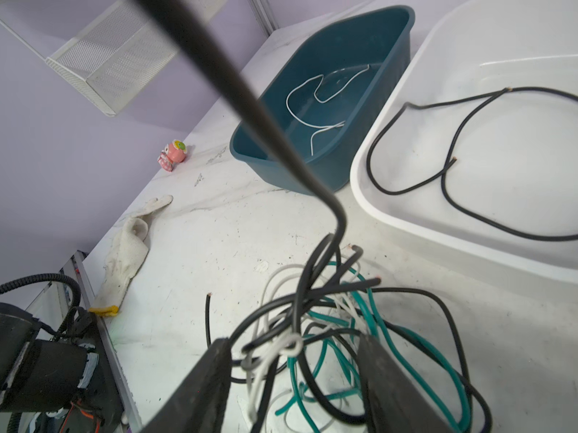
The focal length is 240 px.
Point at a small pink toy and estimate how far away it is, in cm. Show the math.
Location: (174, 152)
Edges: (161, 165), (184, 144)
Span in pixels = √((184 - 161)² + (165 - 144)²) = 31 px
True span ≈ 6.1 cm
Distance = focal length · true span / span in pixels = 240 · 6.1 / 31 = 47.2 cm
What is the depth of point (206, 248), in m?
0.32
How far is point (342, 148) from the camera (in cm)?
22.3
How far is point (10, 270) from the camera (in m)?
0.45
